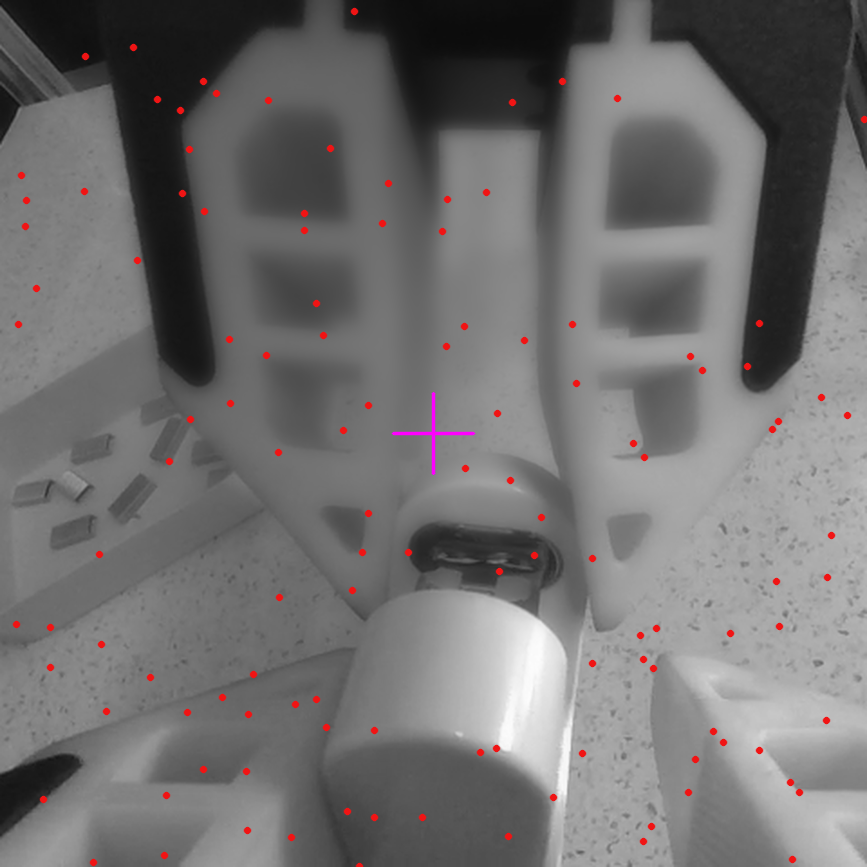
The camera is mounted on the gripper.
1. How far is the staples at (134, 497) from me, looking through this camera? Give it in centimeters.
About 39.6 cm from the camera.
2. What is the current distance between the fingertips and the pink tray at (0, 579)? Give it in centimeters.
Around 41.4 cm to the pink tray at (0, 579).
